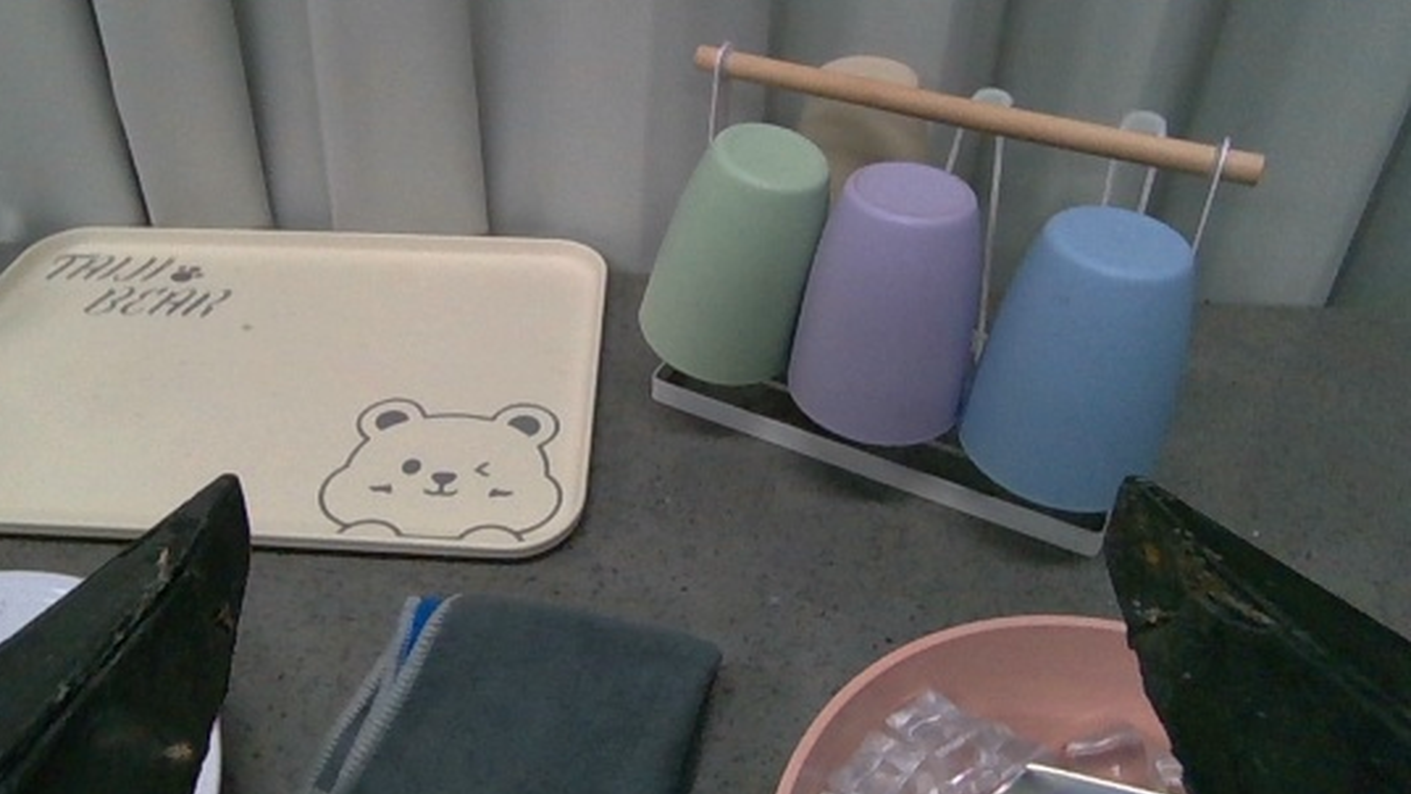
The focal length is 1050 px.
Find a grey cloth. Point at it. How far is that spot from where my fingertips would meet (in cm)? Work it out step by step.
Where the fingertips would meet: pixel (653, 503), depth ≈ 10.0 cm
Grey cloth: pixel (513, 742), depth ≈ 37.2 cm
Forward = object depth − fingertip depth = 37.2 − 10.0 = 27.2 cm
Right of the fingertips ≈ -2.9 cm
Down from the fingertips ≈ 14.7 cm
Straight-line distance = √(forward² + right² + down²) = √(27.2² + (-2.9)² + 14.7²) = 31.1 cm
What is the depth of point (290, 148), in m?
0.687
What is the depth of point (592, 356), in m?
0.594
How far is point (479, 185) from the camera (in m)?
0.681
